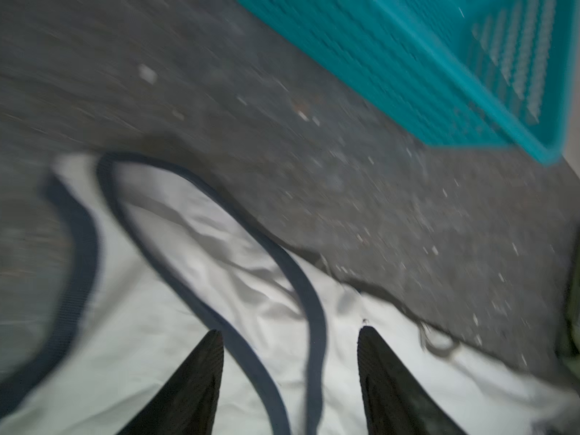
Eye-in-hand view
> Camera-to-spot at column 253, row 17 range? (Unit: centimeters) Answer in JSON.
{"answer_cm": 21.6}
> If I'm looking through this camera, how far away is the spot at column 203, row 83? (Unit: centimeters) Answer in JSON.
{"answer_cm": 19.7}
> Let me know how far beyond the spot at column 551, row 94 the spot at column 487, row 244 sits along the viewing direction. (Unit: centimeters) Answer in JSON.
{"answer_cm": 12.3}
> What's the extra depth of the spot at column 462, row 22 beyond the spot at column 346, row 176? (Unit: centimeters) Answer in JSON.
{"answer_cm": 6.9}
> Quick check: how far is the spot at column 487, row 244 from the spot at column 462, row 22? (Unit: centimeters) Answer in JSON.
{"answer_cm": 28.2}
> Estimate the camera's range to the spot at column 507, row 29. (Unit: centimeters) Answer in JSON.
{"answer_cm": 26.5}
